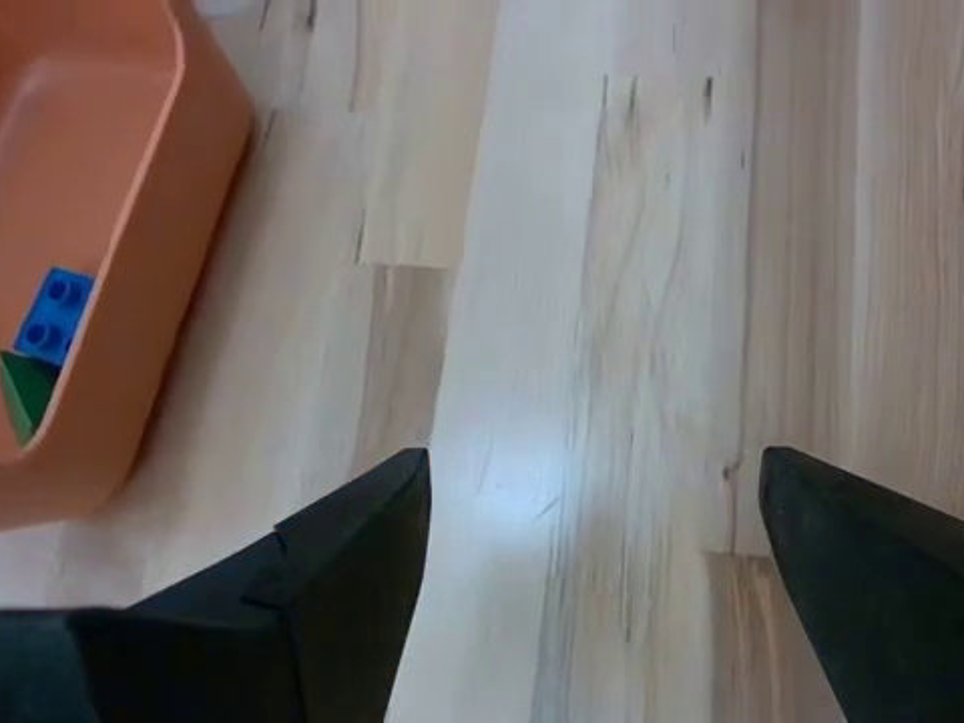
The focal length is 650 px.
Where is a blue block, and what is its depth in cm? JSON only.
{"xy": [49, 330], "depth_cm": 21.8}
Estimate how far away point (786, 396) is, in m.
0.203
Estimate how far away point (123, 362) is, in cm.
20.6
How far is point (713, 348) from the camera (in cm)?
21.0
